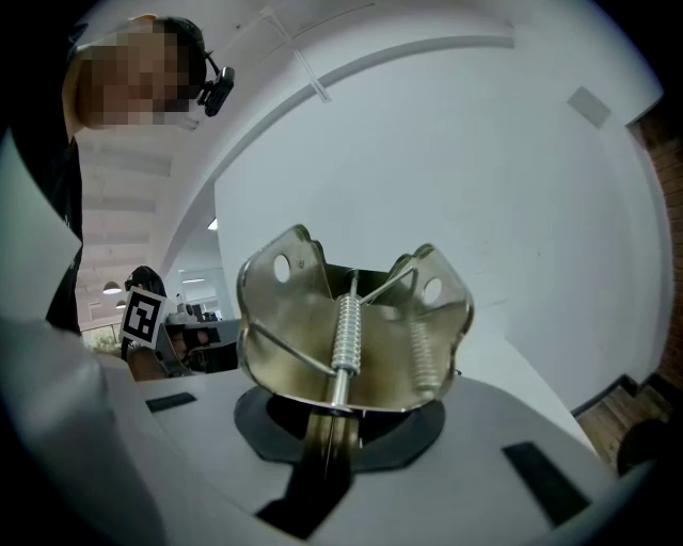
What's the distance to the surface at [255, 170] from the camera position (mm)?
808 millimeters.

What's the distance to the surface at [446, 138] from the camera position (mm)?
428 millimeters.

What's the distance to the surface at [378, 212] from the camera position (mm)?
552 millimeters.

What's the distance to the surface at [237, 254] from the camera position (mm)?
902 millimeters.

